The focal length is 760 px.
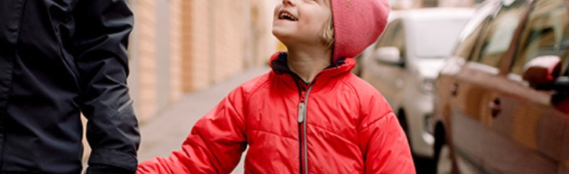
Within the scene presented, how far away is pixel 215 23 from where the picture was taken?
20.9 metres

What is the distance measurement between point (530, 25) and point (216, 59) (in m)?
17.2

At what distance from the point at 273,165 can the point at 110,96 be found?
0.53 metres

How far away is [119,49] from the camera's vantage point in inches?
80.3

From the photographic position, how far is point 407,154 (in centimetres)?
224

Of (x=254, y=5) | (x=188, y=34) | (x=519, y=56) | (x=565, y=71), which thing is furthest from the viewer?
(x=254, y=5)

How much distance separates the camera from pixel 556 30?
147 inches

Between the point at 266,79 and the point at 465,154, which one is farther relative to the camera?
the point at 465,154

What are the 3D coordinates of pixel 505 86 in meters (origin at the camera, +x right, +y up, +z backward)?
(1.15, 0.00, -4.01)

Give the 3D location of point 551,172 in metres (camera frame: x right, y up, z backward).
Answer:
(1.09, -0.35, -3.15)

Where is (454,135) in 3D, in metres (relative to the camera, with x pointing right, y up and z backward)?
(1.08, -0.31, -4.87)

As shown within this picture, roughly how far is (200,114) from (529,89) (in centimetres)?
829

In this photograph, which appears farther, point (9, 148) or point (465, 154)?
point (465, 154)

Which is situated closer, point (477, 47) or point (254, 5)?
point (477, 47)

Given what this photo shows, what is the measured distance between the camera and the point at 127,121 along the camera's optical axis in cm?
202

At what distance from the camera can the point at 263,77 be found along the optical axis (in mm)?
2417

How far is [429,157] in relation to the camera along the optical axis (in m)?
6.55

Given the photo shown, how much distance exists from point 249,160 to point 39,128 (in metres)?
0.70

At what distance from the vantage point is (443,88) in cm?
536

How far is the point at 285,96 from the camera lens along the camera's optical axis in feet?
7.52

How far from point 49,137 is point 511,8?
351 cm

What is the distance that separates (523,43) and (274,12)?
2298 millimetres

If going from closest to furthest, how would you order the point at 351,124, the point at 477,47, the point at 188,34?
the point at 351,124 < the point at 477,47 < the point at 188,34
